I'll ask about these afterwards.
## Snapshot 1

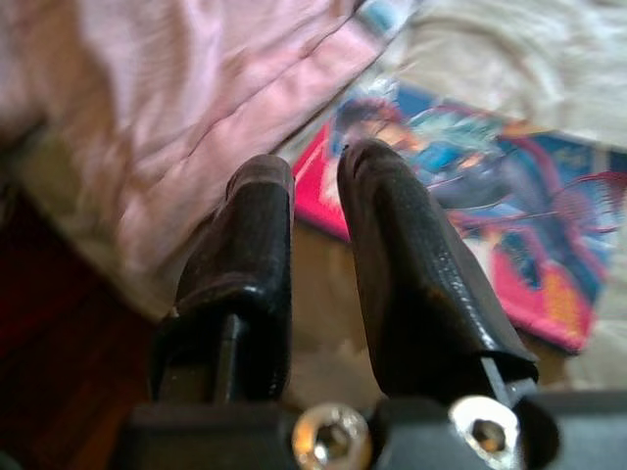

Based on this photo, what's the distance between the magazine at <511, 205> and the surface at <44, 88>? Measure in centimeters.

37 cm

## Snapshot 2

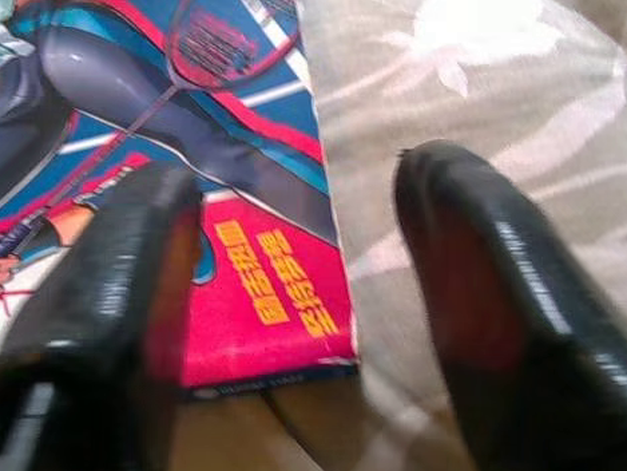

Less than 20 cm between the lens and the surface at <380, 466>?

Yes

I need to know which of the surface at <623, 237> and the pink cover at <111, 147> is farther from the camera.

The pink cover at <111, 147>

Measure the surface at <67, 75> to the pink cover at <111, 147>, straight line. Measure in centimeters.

3 cm

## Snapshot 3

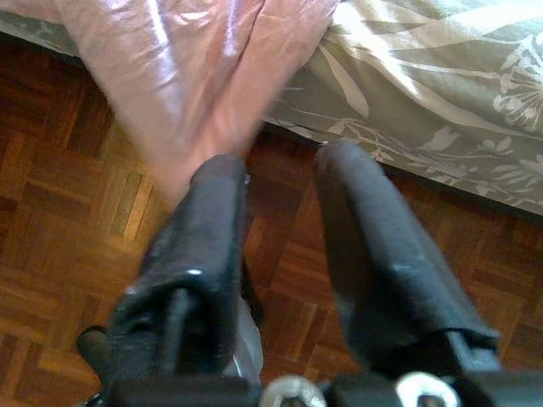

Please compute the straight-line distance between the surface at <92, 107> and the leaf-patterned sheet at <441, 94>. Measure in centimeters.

67 cm

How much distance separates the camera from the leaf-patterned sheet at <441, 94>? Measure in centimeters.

28 cm

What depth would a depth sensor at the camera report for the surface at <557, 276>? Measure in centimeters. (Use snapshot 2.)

6 cm

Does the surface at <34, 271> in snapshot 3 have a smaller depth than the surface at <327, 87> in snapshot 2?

No

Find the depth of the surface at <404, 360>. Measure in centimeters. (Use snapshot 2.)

11 cm

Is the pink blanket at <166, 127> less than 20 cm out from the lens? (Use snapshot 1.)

No

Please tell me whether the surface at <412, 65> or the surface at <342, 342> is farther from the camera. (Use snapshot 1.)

The surface at <412, 65>

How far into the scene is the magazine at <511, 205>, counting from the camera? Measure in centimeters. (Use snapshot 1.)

26 cm

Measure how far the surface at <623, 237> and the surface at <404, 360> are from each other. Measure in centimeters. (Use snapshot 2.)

6 cm

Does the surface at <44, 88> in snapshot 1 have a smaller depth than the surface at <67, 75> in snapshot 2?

No

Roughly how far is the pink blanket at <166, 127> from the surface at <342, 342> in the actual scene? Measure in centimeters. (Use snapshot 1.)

20 cm

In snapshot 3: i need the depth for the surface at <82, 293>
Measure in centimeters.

72 cm

